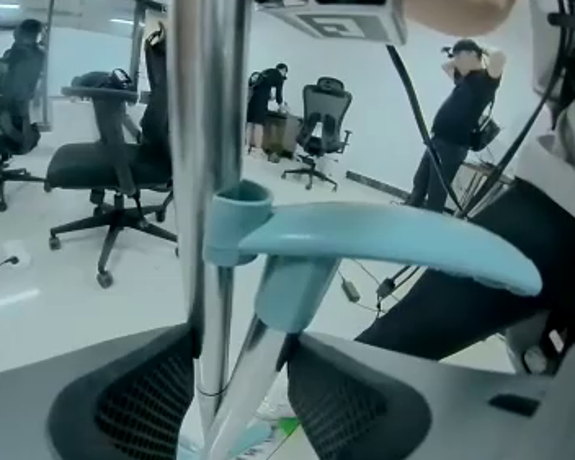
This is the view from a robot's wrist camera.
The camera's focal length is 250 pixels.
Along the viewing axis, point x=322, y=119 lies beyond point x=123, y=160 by 71.4 inches.
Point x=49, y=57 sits 84.0 inches from the camera.
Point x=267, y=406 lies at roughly 24.0 inches from the camera.
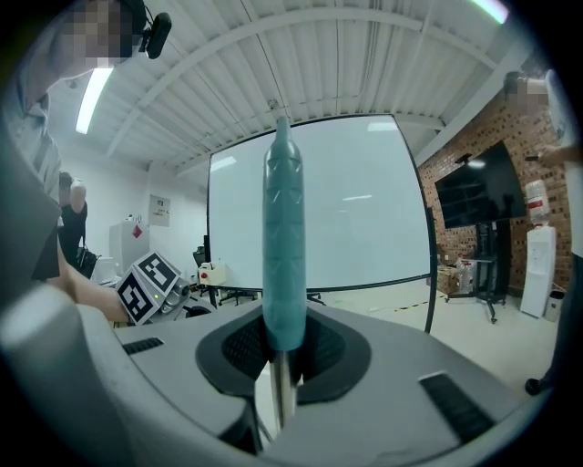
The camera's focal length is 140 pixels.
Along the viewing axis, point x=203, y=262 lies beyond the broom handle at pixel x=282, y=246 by 95.6 inches.
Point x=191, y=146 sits 68.7 inches from the camera.
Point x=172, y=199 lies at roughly 89.8 inches from the camera.
